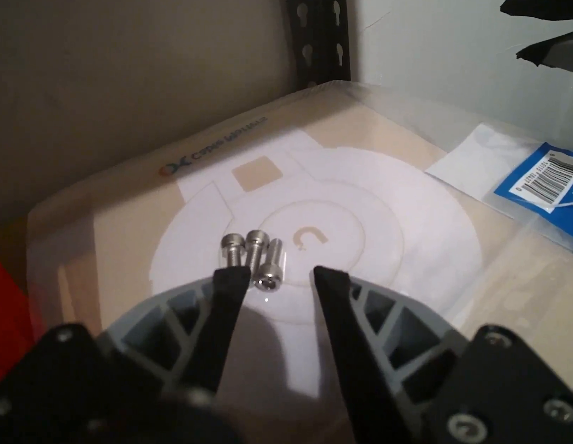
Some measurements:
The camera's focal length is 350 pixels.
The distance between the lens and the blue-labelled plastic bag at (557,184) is 13 cm.
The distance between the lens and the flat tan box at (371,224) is 15 cm.
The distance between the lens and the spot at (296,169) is 18 cm.
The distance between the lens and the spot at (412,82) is 41 cm.
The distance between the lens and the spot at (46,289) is 15 cm.
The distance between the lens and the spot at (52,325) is 13 cm.
